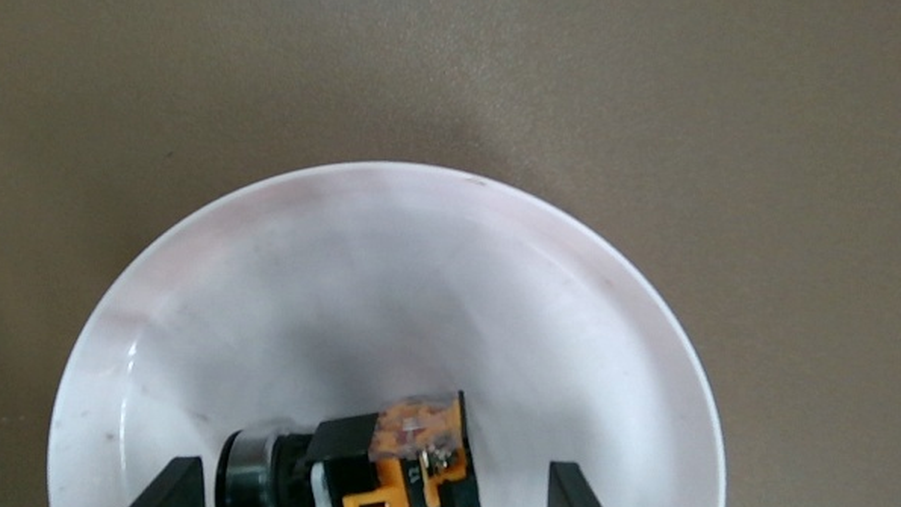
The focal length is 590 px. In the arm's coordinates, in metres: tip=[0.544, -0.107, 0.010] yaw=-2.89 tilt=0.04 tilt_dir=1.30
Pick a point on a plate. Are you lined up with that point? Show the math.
Plate: pixel (341, 289)
Spot straight below the gripper: (381, 476)
Error right in the image ≈ -0.012 m
Error up in the image ≈ 0.051 m
Image right, in the arm's axes = (cos(yaw), sin(yaw)) = (cos(-2.89), sin(-2.89)) = (-0.969, -0.249)
Image up, in the arm's axes = (-sin(yaw), cos(yaw)) = (0.249, -0.969)
Move = error right · image right + error up · image up = -0.012 · (-0.969, -0.249) + 0.051 · (0.249, -0.969) = (0.024, -0.046) m
Goal = tip + move = (0.544, -0.107) + (0.024, -0.046) = (0.568, -0.153) m
Distance to move = √(0.024² + (-0.046)²) = 0.052 m
Lined up (within 0.02 m)? 0.052 ≥ 0.02, so no
